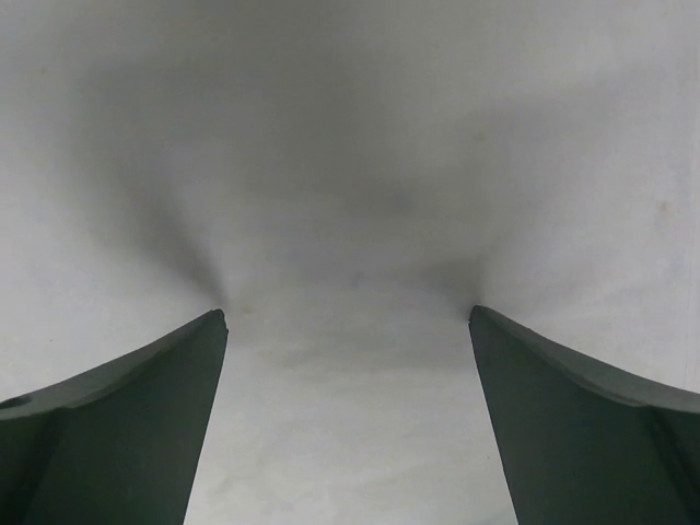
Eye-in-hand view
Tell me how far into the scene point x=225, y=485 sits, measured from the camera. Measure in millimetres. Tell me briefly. Point x=225, y=485 has a depth from the camera of 232mm.
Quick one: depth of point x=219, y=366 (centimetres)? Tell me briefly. Relative to the camera, point x=219, y=366 sits at a depth of 14cm.
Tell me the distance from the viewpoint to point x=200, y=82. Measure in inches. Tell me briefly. Point x=200, y=82 lies at roughly 5in from the camera.
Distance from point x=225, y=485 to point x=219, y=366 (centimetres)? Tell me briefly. The 3D distance between point x=219, y=366 and point x=225, y=485 comes to 13cm.
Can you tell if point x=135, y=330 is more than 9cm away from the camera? Yes
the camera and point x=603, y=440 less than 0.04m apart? No
